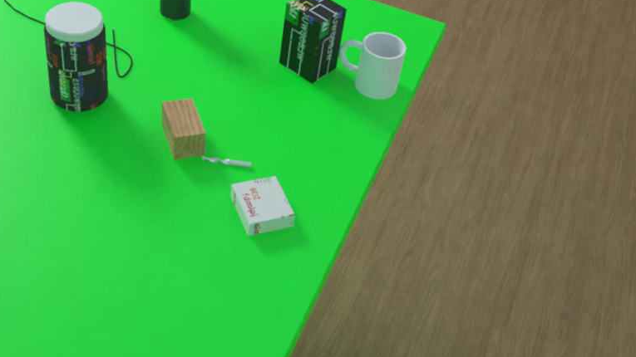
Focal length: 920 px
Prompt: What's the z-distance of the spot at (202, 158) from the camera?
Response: 133 cm

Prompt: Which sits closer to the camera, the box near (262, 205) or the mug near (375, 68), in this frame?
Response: the box

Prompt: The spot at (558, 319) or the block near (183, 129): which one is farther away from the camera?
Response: the spot at (558, 319)

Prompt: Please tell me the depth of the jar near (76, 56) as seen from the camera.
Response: 129 cm

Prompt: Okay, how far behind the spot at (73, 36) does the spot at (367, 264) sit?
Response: 91 cm

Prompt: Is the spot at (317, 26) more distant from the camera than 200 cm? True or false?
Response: false

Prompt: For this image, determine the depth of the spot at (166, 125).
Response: 134 cm

